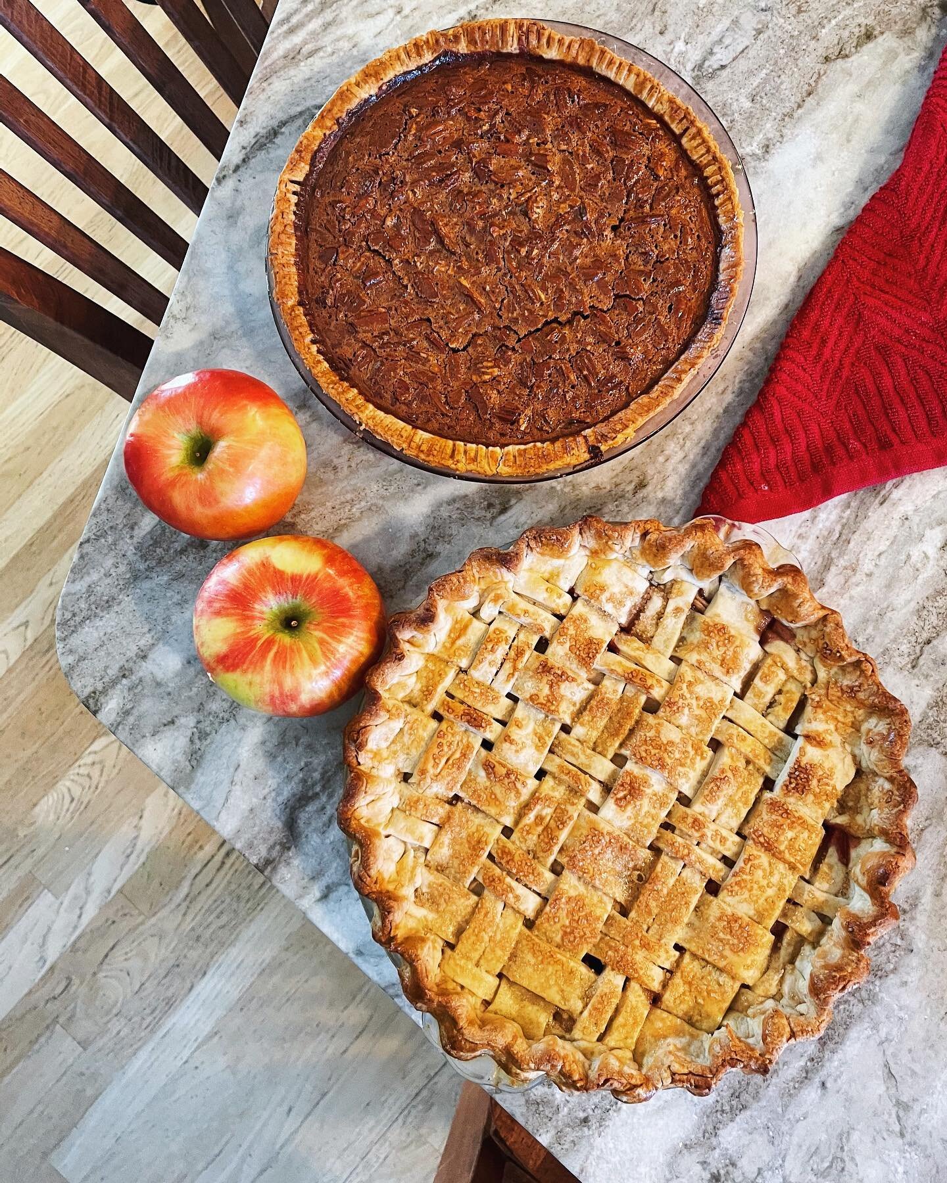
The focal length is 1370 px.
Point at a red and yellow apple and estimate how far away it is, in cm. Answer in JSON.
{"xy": [289, 625], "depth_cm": 59.3}
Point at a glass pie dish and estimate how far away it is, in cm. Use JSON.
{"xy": [427, 1021], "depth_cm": 59.8}
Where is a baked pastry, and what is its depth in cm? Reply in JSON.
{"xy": [627, 807], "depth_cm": 58.8}
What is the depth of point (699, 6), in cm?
67.1
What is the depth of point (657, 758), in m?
0.589
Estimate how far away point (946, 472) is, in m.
0.654
